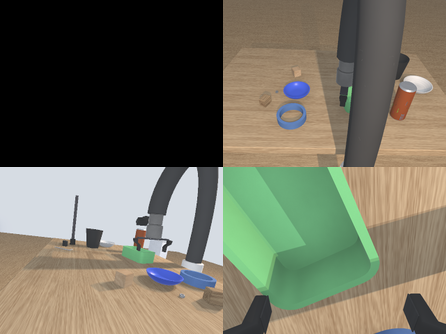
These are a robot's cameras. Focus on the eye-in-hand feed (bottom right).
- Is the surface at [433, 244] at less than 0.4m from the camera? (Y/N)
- Y.
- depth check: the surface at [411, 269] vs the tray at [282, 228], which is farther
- The surface at [411, 269].
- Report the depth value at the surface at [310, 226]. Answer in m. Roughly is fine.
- 0.17m.
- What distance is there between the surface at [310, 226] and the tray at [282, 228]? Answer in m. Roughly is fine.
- 0.02m.
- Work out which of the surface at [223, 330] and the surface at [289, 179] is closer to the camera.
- The surface at [289, 179].
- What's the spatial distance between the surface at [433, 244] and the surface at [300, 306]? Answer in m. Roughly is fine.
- 0.14m.
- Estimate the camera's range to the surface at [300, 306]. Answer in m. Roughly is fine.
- 0.16m.
